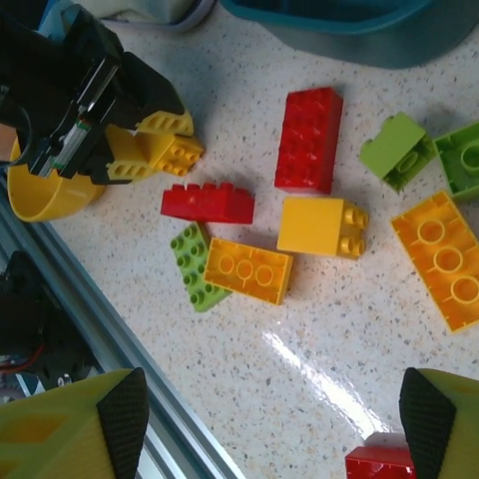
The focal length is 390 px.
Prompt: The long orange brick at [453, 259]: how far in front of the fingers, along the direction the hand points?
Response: 9.7 centimeters

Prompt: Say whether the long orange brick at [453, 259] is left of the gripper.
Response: no

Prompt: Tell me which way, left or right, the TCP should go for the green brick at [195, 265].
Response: left

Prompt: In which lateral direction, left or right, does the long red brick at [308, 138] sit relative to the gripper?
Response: right

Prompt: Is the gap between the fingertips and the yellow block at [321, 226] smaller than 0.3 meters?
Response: yes

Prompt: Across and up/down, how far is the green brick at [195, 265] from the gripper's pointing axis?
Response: left: 5.7 centimeters and down: 7.3 centimeters

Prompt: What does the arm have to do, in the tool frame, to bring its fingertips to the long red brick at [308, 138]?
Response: right: 2.3 centimeters, up: 2.4 centimeters and forward: 17.7 centimeters

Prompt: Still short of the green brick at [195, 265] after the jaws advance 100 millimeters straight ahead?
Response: yes

